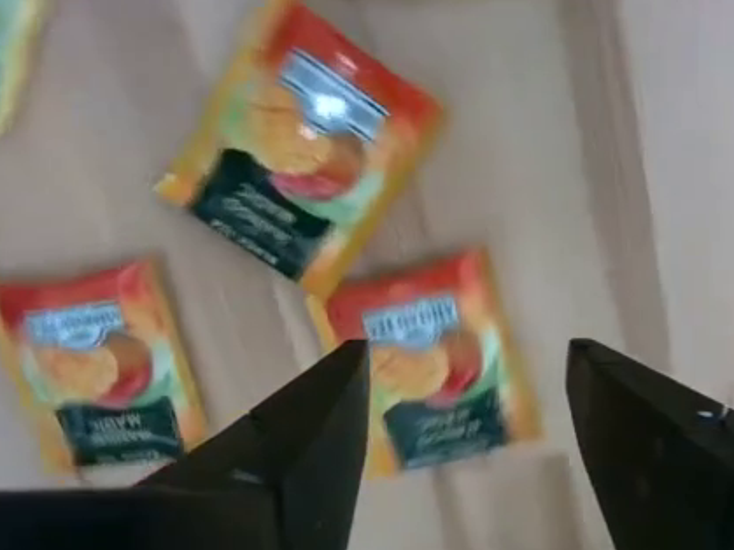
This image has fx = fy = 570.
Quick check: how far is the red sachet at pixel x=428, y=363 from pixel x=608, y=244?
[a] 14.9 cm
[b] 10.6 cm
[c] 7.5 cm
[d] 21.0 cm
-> c
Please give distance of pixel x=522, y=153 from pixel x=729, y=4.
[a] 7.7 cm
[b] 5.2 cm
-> a
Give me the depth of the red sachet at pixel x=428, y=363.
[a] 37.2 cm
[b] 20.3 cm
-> b
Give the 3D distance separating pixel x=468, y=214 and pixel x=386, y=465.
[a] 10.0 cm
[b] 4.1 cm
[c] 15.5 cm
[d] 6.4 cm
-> a
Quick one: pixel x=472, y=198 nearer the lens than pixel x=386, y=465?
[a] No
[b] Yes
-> b
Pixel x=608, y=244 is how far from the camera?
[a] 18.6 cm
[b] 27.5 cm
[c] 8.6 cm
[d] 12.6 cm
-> a
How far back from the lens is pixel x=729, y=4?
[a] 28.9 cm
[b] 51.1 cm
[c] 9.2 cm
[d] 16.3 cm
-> d
